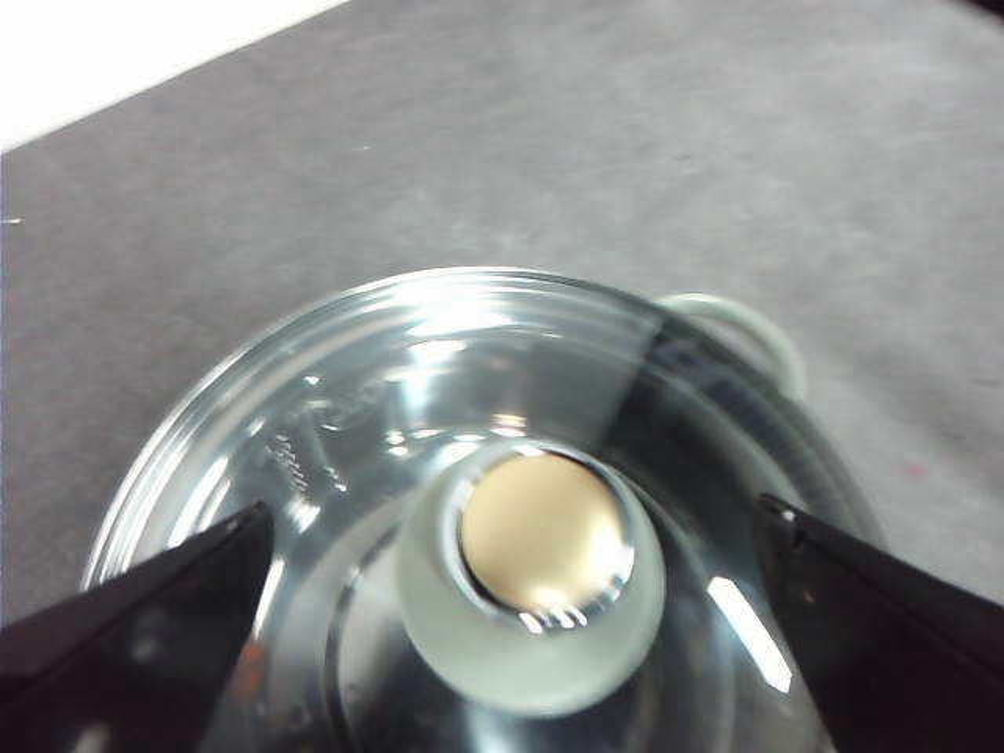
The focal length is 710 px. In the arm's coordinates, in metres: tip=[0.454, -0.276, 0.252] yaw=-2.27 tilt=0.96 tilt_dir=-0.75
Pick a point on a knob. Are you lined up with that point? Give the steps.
Knob: pixel (532, 590)
Where the gripper would land if it went straight down: (503, 586)
Error right in the picture ≈ 0.007 m
Error up in the picture ≈ -0.001 m
Picture right, in the arm's axes = (cos(yaw), sin(yaw)) = (cos(-2.27), sin(-2.27)) = (-0.644, -0.765)
Picture up, in the arm's axes = (-sin(yaw), cos(yaw)) = (0.765, -0.644)
Move = error right × picture right + error up × picture up = 0.007 × (-0.644, -0.765) + (-0.001) × (0.765, -0.644) = (-0.005, -0.005) m
Target = tip + move = (0.454, -0.276) + (-0.005, -0.005) = (0.449, -0.281) m
Distance to move = √((-0.005)² + (-0.005)²) = 0.007 m
Lined up (within 0.02 m)? 0.007 < 0.02, so yes
